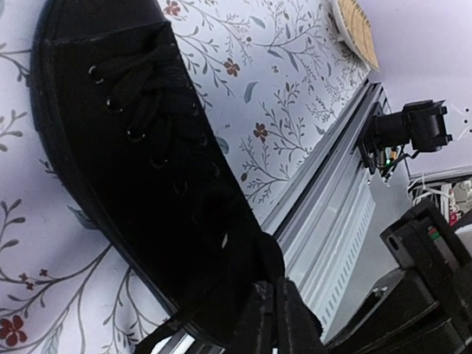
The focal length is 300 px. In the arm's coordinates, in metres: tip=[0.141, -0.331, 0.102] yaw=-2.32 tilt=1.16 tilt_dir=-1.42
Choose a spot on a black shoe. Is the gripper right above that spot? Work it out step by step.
Black shoe: pixel (133, 151)
Going straight down, the gripper lands at: (169, 275)
Offset right in the image ≈ -0.030 m
Offset up in the image ≈ 0.054 m
Image right, in the arm's axes = (cos(yaw), sin(yaw)) = (cos(-2.32), sin(-2.32)) = (-0.681, -0.732)
Image up, in the arm's axes = (-sin(yaw), cos(yaw)) = (0.732, -0.681)
Move = offset right × image right + offset up × image up = -0.030 × (-0.681, -0.732) + 0.054 × (0.732, -0.681) = (0.060, -0.015) m
Target = tip + move = (0.141, -0.331) + (0.060, -0.015) = (0.201, -0.346) m
Length of the move = √(0.060² + (-0.015)²) = 0.062 m
Lined up (within 0.02 m)? 0.062 ≥ 0.02, so no
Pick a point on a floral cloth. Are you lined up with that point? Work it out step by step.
Floral cloth: pixel (245, 3)
Going straight down, the gripper lands at: (169, 275)
Offset right in the image ≈ 0.074 m
Offset up in the image ≈ 0.256 m
Image right, in the arm's axes = (cos(yaw), sin(yaw)) = (cos(-2.32), sin(-2.32)) = (-0.681, -0.732)
Image up, in the arm's axes = (-sin(yaw), cos(yaw)) = (0.732, -0.681)
Move = offset right × image right + offset up × image up = 0.074 × (-0.681, -0.732) + 0.256 × (0.732, -0.681) = (0.137, -0.229) m
Target = tip + move = (0.141, -0.331) + (0.137, -0.229) = (0.278, -0.560) m
Length of the move = √(0.137² + (-0.229)²) = 0.267 m
Lined up (within 0.02 m)? 0.267 ≥ 0.02, so no
